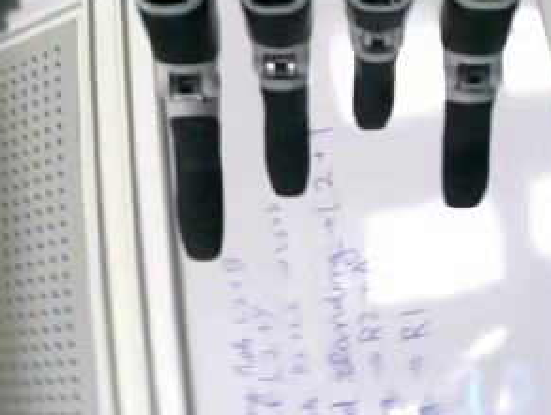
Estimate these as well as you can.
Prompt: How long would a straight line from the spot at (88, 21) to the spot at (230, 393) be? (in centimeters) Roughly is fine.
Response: 50 centimeters

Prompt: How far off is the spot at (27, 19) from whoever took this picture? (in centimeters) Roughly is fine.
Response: 95 centimeters

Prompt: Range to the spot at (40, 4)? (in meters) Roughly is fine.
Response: 0.93 meters

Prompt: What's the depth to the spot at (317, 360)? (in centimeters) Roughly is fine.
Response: 71 centimeters

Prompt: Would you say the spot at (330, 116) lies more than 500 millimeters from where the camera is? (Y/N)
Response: Y

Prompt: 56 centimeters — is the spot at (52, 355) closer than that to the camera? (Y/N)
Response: N

